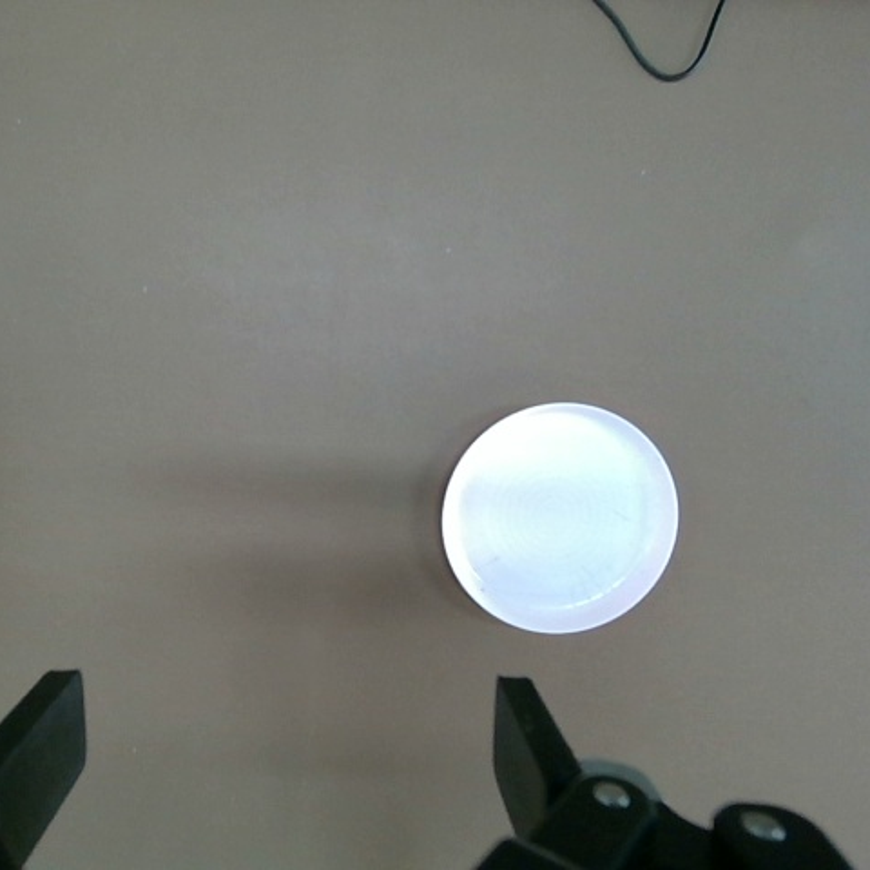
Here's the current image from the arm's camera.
| the white round plate @ [560, 512] width | 18.5 cm. |
